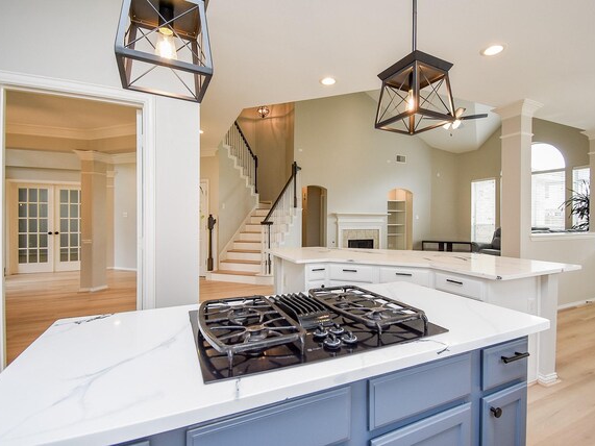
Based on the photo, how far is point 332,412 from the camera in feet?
2.50

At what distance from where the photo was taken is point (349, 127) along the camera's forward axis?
7.63m

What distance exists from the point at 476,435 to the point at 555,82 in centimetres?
365

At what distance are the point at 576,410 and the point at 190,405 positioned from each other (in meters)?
2.72

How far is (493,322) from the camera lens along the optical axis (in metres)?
1.09

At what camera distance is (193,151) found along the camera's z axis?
7.63 ft

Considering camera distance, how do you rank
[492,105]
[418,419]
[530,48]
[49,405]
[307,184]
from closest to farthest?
[49,405]
[418,419]
[530,48]
[492,105]
[307,184]

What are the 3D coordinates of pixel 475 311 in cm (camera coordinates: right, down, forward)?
(71, 35, 122)

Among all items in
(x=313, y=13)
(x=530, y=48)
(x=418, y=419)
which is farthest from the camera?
(x=530, y=48)

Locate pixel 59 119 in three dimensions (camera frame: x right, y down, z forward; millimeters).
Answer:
(-3424, -1498, 4543)

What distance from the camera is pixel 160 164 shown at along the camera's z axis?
2228 mm

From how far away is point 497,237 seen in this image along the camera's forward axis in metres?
6.55

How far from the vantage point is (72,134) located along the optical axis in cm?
516

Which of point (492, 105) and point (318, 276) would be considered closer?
point (318, 276)

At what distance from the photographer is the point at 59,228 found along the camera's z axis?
23.6 ft

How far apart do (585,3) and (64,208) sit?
29.4ft

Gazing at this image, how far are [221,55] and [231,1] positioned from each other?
734mm

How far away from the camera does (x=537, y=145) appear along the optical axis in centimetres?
721

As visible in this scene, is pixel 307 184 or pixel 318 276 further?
pixel 307 184

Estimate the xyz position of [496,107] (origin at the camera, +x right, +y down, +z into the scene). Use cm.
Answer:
(248, -143, 383)

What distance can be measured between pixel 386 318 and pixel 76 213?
8303mm

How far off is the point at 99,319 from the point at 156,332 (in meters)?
0.31

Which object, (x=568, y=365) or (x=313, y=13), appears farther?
(x=568, y=365)
